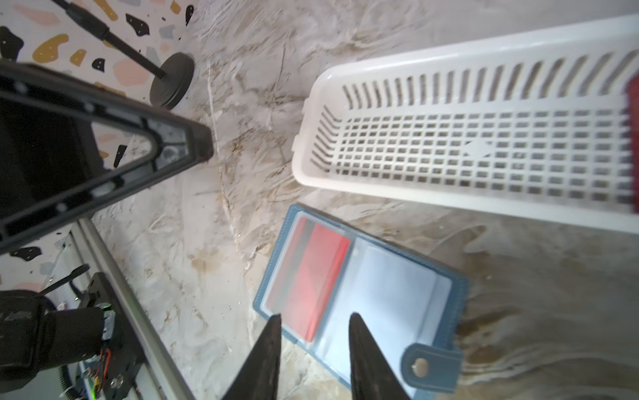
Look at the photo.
(1) Please work out how wide the red credit card at (316,250) is. Report lengths in cm. Roughly is fine.
Solution: 5 centimetres.
